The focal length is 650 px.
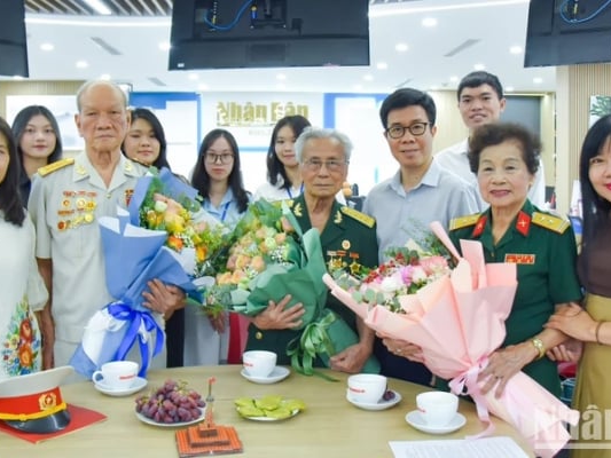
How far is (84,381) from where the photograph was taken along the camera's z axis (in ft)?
6.71

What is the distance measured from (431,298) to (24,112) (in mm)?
2721

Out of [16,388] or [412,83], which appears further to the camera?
[412,83]

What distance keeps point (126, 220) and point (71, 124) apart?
35.5 ft

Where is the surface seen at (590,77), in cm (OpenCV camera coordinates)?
(435, -232, 992)

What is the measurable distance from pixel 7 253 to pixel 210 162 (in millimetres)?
1773

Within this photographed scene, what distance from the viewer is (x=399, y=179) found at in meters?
2.83

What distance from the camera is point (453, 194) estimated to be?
2732 millimetres

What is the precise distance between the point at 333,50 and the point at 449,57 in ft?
18.1

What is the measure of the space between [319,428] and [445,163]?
2337 mm

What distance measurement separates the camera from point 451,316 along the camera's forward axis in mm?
1659

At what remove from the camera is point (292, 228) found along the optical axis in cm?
218

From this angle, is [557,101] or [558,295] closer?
[558,295]

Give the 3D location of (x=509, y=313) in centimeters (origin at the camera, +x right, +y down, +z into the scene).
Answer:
(58, 24, 186)

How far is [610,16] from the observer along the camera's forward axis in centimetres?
438

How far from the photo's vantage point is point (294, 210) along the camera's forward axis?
2586 mm

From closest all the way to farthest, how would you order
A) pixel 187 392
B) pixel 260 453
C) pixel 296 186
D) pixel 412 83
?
pixel 260 453 < pixel 187 392 < pixel 296 186 < pixel 412 83

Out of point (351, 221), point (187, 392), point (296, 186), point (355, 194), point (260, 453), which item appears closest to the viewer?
point (260, 453)

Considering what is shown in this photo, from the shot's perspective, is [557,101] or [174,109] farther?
[174,109]

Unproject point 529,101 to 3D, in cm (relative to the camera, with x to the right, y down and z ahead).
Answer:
(497, -284, 1445)

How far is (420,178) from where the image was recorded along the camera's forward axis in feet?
9.09

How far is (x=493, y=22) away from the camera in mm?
7737

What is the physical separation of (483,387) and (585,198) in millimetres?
717
